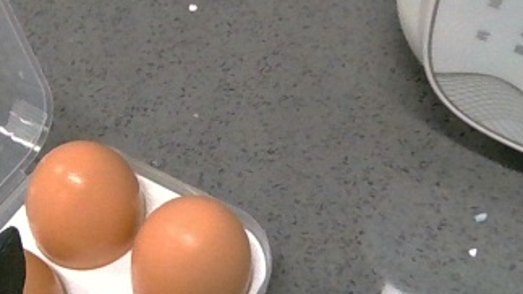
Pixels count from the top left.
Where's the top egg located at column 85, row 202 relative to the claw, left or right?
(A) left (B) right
(A)
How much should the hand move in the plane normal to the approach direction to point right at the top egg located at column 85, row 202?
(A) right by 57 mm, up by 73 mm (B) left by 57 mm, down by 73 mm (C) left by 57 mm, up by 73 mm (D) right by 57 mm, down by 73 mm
(B)
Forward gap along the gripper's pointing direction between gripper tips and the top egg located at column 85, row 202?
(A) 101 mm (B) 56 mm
(A)
